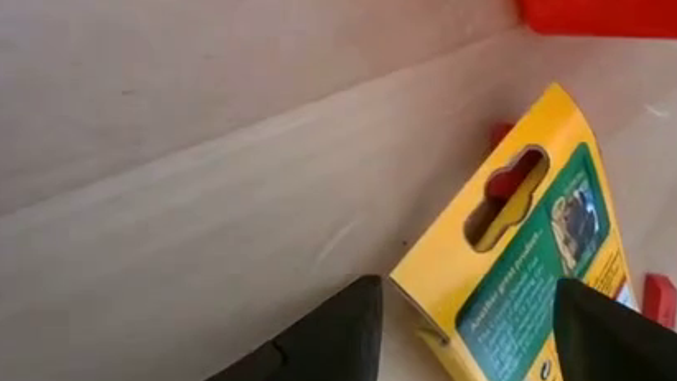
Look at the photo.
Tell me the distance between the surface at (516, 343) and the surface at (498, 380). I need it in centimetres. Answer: about 1.0 cm
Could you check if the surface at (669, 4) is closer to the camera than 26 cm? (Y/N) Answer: Y
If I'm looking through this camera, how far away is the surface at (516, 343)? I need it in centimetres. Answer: about 12.3 cm
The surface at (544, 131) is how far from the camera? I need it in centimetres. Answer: about 12.8 cm
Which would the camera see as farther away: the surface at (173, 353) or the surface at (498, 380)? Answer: the surface at (498, 380)
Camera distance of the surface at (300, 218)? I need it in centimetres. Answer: about 10.6 cm
